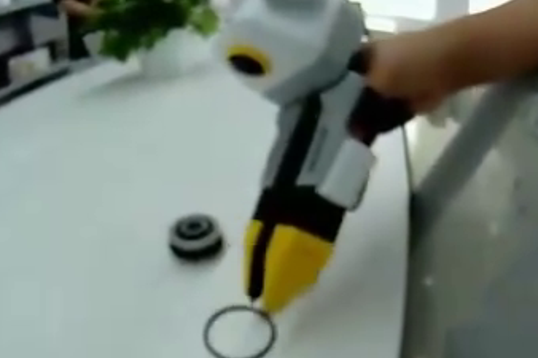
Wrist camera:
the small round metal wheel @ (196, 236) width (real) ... 41 mm
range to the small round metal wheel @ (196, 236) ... 255 mm
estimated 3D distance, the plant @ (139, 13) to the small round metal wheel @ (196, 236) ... 694 mm
